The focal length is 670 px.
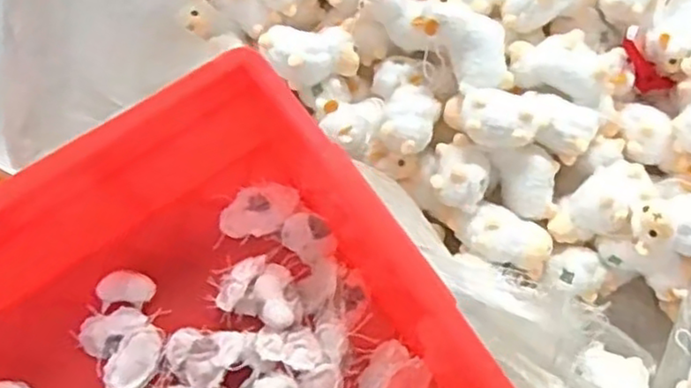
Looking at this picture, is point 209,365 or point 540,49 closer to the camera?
point 209,365

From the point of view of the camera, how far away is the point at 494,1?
80.1 cm

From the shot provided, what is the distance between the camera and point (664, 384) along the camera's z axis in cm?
74.0

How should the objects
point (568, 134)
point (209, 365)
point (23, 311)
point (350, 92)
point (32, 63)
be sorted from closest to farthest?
1. point (209, 365)
2. point (23, 311)
3. point (32, 63)
4. point (568, 134)
5. point (350, 92)

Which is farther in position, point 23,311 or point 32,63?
point 32,63

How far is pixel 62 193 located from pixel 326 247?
0.480ft

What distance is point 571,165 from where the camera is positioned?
31.09 inches

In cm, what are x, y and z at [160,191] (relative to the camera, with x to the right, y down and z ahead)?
(-11.2, -0.2, 41.0)

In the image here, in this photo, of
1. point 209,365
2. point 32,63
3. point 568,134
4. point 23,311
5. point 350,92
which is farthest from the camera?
point 350,92

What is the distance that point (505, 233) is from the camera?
0.759 m

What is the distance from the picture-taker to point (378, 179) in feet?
2.414

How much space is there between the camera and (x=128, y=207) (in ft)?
1.321

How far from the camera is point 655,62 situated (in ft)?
2.602

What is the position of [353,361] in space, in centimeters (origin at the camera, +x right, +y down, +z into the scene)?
(0.5, 9.5, 38.1)

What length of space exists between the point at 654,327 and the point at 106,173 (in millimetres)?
709

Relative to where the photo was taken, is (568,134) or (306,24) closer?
(568,134)

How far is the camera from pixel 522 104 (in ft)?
2.458

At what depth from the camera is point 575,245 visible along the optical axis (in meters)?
0.792

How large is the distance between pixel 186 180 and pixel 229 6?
0.496 m

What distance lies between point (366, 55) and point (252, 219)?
49.7 centimetres

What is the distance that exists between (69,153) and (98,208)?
0.056 metres

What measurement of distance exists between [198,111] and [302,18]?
550mm

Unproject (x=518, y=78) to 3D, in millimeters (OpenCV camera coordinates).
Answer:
(210, -141, 794)
